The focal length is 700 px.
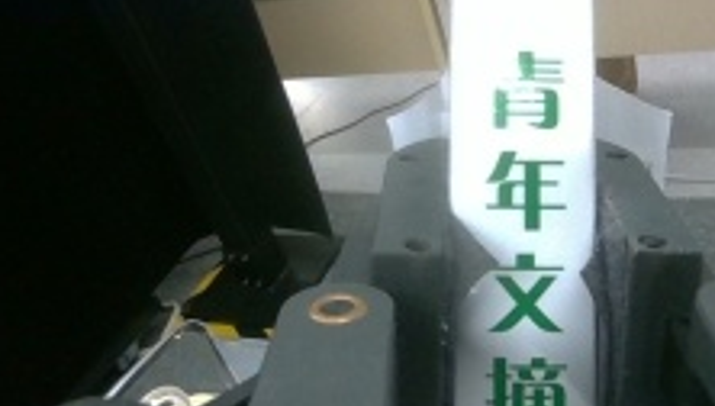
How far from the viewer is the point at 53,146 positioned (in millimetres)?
1386

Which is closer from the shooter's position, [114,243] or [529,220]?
[529,220]

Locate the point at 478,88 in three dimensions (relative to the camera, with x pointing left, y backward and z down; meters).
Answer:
(-0.016, -0.091, -0.015)

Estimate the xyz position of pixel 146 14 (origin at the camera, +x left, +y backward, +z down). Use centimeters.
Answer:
(38.6, -133.1, -35.2)

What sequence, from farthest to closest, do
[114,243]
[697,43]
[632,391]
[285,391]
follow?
[114,243] → [697,43] → [632,391] → [285,391]

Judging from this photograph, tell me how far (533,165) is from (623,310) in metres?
0.022

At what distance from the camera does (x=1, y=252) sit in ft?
4.340

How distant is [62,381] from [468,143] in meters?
1.528

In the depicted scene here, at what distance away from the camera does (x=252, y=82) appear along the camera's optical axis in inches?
52.86

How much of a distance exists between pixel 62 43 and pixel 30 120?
160mm

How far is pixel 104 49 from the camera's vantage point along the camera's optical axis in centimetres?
145.4

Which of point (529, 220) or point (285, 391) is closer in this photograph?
point (285, 391)

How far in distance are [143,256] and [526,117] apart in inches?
62.35

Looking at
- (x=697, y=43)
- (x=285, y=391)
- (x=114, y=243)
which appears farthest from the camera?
(x=114, y=243)

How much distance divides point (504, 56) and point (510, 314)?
34 mm

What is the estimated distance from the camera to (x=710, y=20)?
1276mm

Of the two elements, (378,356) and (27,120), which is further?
(27,120)

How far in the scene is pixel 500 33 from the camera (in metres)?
0.090

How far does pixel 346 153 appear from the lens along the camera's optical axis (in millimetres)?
2119

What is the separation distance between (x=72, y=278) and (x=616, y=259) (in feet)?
4.888

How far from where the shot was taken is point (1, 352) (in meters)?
1.349

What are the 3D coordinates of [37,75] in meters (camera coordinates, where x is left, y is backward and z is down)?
(0.580, -1.344, -0.236)

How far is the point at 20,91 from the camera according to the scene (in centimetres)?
132.0
